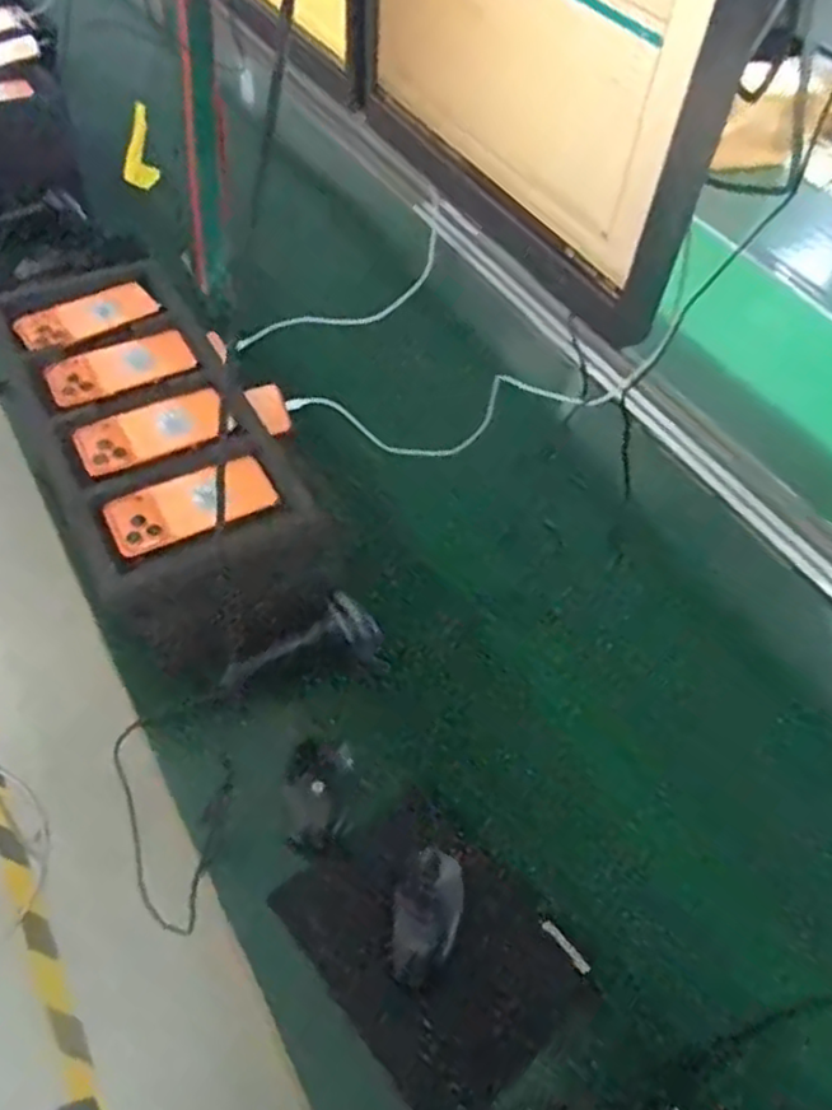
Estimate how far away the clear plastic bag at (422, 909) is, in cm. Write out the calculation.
Opposite edges: (440, 849), (410, 988)
Physical size ≈ 12.5 cm
Size in pixels = √((440 − 410)² + (988 − 849)²) = 142 px
Focal length ≈ 820 px
Distance = focal length × physical size ÷ size in pixels = 820 × 12.5 ÷ 142 = 72.2 cm
